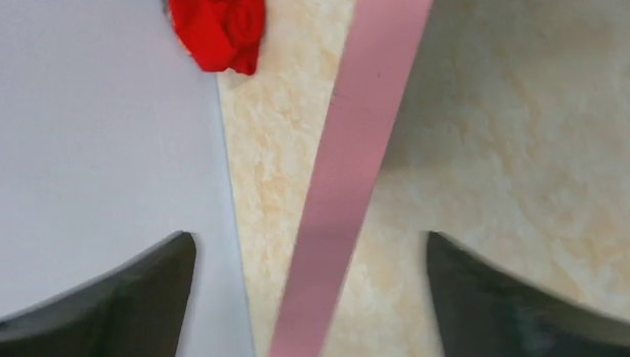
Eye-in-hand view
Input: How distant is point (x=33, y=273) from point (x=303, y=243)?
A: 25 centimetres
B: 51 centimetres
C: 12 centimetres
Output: B
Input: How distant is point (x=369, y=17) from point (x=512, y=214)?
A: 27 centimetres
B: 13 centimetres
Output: A
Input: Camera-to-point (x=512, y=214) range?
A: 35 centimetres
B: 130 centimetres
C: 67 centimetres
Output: A
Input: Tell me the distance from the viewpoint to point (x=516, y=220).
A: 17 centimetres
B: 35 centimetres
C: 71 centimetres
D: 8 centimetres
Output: B
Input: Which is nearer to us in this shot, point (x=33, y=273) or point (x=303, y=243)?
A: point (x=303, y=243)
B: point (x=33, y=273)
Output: A
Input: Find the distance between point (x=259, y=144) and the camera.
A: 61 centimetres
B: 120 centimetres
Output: A
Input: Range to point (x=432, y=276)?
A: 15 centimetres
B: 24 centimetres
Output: A
